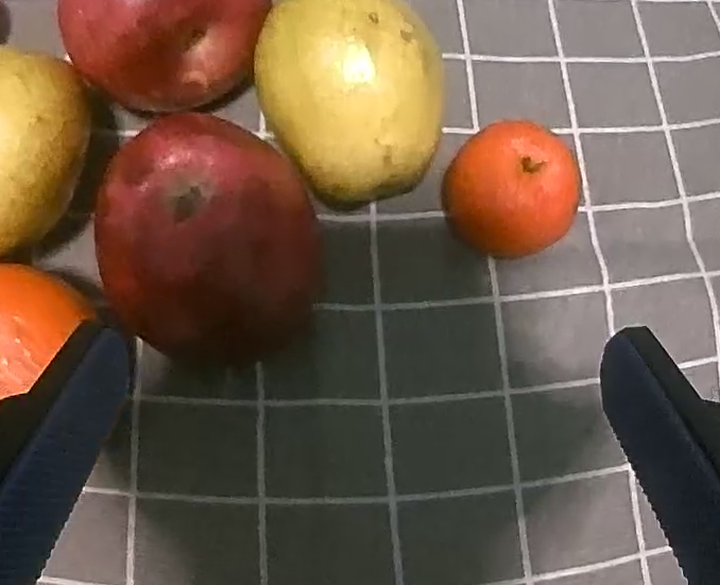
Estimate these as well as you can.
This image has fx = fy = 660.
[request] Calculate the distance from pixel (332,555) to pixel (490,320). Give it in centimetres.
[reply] Approximately 9.5 cm.
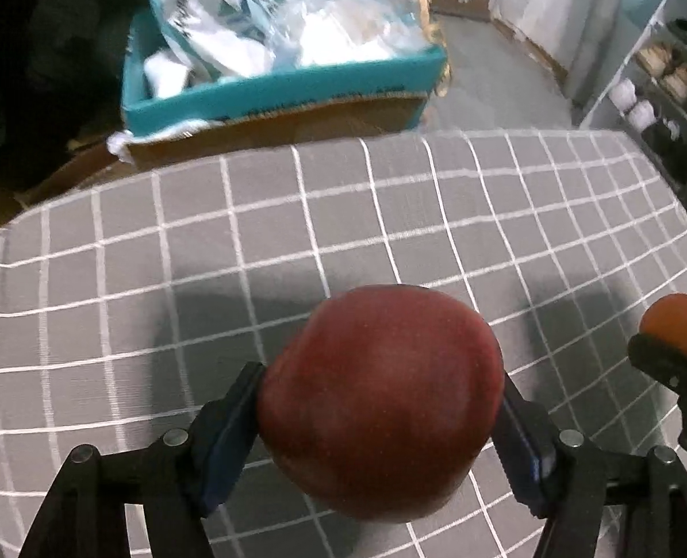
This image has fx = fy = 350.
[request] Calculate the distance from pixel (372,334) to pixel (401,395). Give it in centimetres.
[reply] Approximately 1.5 cm.
